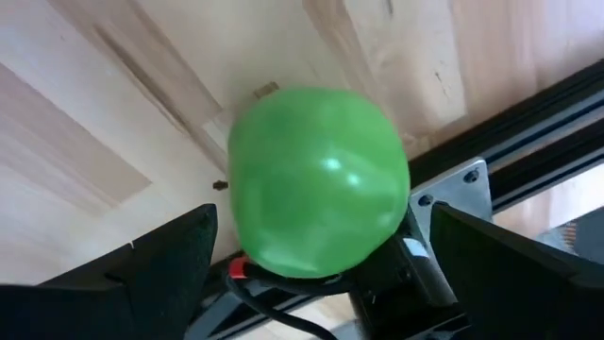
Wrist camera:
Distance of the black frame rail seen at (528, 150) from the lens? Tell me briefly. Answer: Roughly 0.188 meters from the viewpoint.
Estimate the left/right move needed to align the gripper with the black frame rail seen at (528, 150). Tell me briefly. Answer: Something like 0.130 meters to the right.
